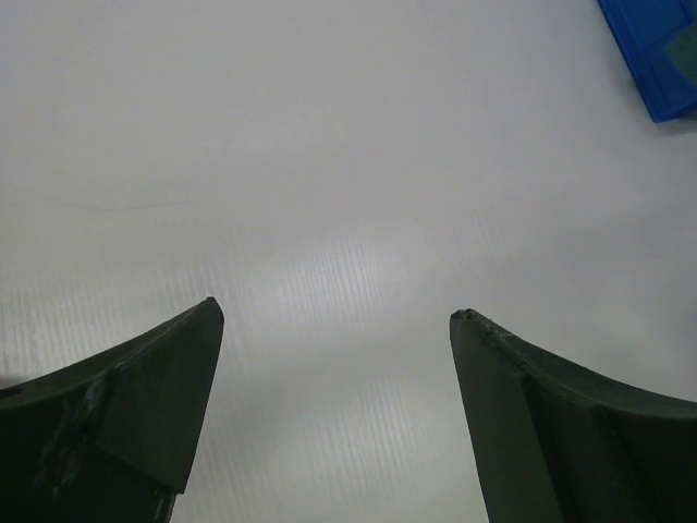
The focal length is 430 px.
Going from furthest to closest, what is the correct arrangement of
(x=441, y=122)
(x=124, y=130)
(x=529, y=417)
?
(x=441, y=122) > (x=124, y=130) > (x=529, y=417)

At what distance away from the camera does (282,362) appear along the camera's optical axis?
0.882 feet

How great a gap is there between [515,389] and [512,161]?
34.5cm

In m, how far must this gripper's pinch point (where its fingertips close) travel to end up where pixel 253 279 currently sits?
0.14

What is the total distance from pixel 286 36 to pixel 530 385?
32.7 cm

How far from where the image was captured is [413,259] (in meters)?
0.33

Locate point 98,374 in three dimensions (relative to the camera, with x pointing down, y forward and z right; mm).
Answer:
(22, 87, -52)

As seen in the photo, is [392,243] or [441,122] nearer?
[392,243]

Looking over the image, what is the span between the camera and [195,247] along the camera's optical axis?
264 mm

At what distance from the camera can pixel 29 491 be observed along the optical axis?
0.07m

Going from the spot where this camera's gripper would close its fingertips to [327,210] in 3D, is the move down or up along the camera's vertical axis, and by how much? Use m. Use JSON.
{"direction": "up", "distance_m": 0.059}

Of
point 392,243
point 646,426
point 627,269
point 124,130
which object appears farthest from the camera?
point 627,269

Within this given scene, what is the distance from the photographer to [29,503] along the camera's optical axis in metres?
0.07

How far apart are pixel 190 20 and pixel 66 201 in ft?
0.51

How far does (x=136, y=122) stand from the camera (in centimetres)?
26.8

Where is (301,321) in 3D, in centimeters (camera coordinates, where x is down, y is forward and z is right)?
(3.6, 28.0, -3.3)

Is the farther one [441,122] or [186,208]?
[441,122]

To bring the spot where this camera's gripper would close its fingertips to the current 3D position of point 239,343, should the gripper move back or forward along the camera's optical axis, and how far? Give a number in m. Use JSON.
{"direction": "forward", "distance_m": 0.112}

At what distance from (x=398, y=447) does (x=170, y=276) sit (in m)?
0.18

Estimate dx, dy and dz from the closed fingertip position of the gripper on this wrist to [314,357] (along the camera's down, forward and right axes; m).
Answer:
(0.040, 0.128, -0.018)

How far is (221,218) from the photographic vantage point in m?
0.28

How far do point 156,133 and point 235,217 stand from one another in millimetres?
73

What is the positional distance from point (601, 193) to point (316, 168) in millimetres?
310

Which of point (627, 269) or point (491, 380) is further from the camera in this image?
point (627, 269)

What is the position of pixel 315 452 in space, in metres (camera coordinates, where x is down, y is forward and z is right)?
(0.115, 0.263, -0.022)

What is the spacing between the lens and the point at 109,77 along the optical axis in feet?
0.88

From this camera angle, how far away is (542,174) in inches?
15.98
